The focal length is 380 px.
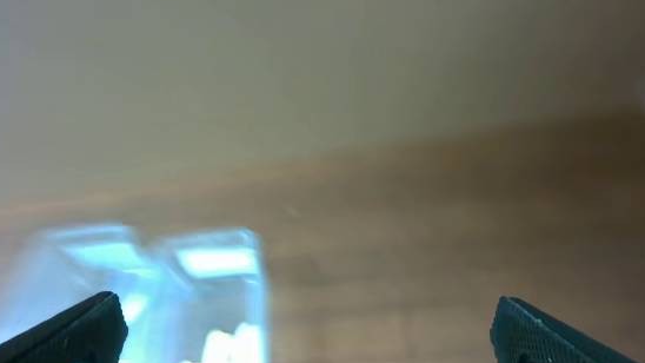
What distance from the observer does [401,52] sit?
529 mm

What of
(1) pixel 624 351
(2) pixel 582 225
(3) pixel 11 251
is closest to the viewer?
(1) pixel 624 351

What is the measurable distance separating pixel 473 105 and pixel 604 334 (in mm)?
348

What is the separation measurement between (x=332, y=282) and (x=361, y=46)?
321mm

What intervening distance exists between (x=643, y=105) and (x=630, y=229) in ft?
0.855

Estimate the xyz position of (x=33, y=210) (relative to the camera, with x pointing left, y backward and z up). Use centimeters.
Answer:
(52.2, -66.4, -5.2)

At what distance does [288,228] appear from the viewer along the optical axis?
1.917 ft

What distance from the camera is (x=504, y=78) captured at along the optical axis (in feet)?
1.912

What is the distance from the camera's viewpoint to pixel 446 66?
1.819 feet

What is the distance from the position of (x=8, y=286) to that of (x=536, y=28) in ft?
2.810

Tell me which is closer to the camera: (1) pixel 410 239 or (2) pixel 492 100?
(1) pixel 410 239

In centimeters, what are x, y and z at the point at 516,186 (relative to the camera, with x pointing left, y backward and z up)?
(-29.5, -59.3, -0.8)

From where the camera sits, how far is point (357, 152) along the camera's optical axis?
0.666 metres

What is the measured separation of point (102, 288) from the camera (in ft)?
1.785

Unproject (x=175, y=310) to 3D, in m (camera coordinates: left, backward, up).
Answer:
(0.199, -0.511, -0.175)

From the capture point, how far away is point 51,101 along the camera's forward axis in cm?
52.7

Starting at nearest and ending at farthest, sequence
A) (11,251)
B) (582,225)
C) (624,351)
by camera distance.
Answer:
(624,351)
(582,225)
(11,251)

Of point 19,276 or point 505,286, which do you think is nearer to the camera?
point 505,286

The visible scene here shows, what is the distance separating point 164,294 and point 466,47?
1.792 feet

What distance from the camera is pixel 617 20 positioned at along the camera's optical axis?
530 millimetres

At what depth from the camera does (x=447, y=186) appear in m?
0.606

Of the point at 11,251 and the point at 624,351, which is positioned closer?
the point at 624,351

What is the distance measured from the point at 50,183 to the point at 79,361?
0.712m
